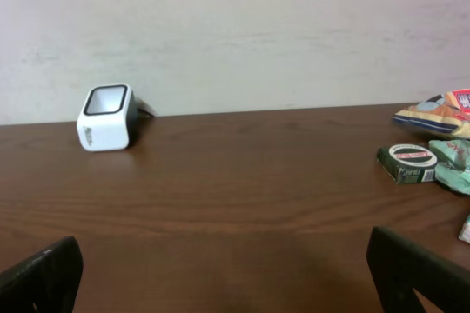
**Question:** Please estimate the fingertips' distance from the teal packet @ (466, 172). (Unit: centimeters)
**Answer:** Approx. 38.7 cm

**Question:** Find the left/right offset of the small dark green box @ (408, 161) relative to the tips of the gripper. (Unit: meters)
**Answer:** Right: 0.253 m

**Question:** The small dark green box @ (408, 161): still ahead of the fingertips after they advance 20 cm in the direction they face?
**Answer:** Yes

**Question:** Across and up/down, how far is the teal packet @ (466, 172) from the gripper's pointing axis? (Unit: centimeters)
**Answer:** Right: 29.9 cm / down: 8.8 cm

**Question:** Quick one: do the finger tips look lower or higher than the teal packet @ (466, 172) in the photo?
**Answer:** Lower

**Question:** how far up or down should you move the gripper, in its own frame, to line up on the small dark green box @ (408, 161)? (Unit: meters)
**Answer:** Down: 0.091 m

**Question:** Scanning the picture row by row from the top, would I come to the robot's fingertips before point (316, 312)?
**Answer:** Yes

